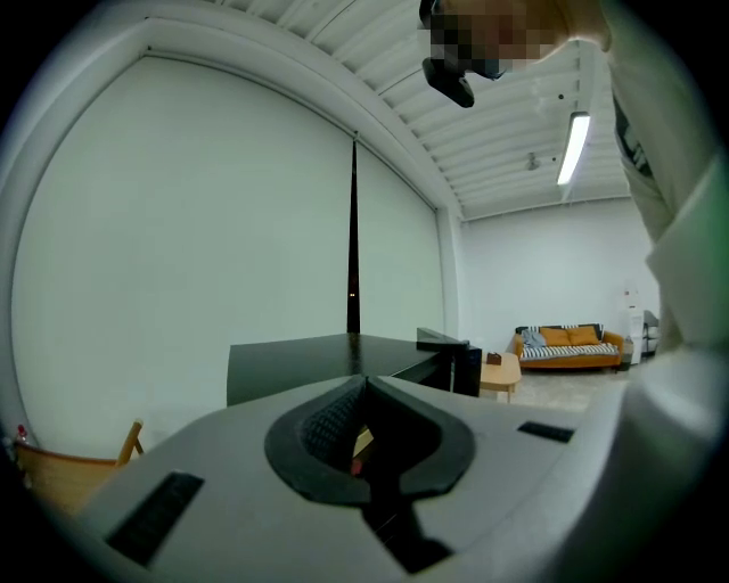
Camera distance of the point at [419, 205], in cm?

211.5

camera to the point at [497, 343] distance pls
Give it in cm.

277.6

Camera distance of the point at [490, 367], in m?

1.555

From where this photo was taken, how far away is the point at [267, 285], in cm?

74.3

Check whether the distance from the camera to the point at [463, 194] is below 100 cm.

No.

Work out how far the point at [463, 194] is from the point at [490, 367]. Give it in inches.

108.7

